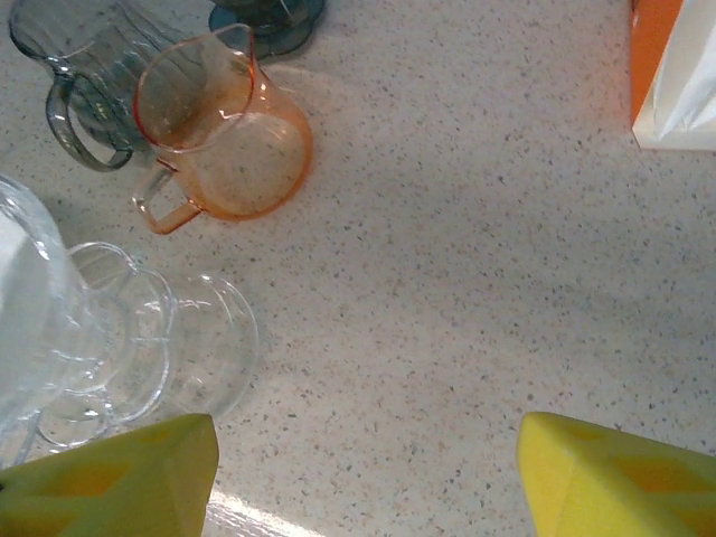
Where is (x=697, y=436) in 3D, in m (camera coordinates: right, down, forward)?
(0.191, 0.092, 0.245)

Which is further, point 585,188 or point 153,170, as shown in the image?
point 585,188

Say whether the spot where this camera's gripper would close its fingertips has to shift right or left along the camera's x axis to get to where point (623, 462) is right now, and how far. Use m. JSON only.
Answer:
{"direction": "right", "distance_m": 0.040}

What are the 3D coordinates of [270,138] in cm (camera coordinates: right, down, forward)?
(-6.8, -10.3, 33.4)

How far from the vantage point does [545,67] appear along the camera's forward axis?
12.39 inches

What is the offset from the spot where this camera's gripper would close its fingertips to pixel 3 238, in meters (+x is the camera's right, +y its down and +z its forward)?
(-0.103, -0.044, 0.031)

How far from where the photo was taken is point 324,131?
1.081ft

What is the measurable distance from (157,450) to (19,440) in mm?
319

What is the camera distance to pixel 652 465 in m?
0.070

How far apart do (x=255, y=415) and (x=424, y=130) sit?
9.05 inches

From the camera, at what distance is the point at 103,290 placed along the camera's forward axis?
1.066 ft

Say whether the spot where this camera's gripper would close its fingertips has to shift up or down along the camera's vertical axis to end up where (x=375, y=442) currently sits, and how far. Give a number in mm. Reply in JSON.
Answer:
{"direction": "down", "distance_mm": 70}

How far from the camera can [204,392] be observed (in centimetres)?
29.4

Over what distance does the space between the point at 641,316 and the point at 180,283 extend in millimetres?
307

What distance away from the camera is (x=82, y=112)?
11.89 inches

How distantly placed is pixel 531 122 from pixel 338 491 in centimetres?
27.7

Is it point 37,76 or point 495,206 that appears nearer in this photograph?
point 495,206

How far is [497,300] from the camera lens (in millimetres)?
280

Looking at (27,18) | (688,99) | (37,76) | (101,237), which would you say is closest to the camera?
(688,99)

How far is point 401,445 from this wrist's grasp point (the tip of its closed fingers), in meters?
0.189

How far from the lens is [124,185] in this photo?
0.345 m

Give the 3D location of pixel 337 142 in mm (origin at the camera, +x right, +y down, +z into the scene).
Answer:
(-17, -97, 326)

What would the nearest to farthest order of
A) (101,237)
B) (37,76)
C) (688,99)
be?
(688,99)
(101,237)
(37,76)

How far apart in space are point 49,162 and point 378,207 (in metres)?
0.282

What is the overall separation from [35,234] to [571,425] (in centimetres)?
15.5

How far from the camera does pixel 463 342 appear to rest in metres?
0.277

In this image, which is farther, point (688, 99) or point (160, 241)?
point (160, 241)
